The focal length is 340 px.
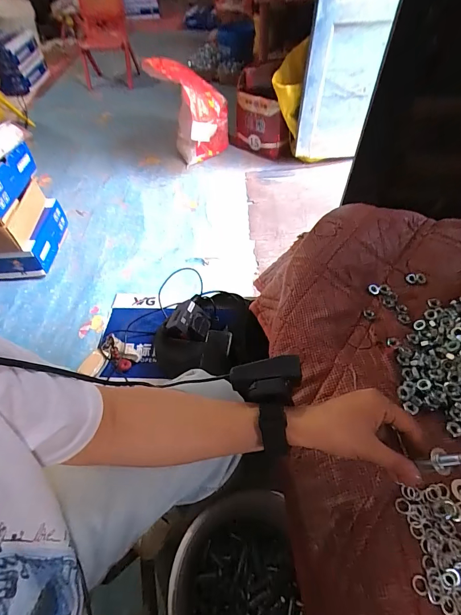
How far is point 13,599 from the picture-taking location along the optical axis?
22.1cm

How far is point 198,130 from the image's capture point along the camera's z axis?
137.7 cm

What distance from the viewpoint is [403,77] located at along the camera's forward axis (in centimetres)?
60.7

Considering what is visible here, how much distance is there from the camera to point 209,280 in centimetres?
123.2

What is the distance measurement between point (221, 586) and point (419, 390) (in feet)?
1.809

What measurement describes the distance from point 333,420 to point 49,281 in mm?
1154

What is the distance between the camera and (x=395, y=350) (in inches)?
17.63

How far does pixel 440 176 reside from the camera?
70.3 cm

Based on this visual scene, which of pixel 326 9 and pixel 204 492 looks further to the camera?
pixel 326 9

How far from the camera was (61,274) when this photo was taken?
3.982 ft

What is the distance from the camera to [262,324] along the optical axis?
0.614 metres

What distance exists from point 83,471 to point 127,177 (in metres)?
1.411

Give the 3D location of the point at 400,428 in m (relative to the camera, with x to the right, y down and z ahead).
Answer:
(0.154, 0.109, 0.308)

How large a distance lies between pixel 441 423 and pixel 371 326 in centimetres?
14.4

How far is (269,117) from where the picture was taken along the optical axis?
4.979 ft

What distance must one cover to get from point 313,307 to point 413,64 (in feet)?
1.561

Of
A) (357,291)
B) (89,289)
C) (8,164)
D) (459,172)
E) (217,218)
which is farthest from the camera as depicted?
(217,218)

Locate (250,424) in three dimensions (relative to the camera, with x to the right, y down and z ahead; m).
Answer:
(0.019, 0.111, 0.325)

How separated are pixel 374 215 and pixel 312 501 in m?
0.451

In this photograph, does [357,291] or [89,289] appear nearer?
[357,291]

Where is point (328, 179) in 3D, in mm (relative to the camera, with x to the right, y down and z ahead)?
(411, -535, 1431)

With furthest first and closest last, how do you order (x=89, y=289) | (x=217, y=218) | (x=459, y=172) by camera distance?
(x=217, y=218), (x=89, y=289), (x=459, y=172)
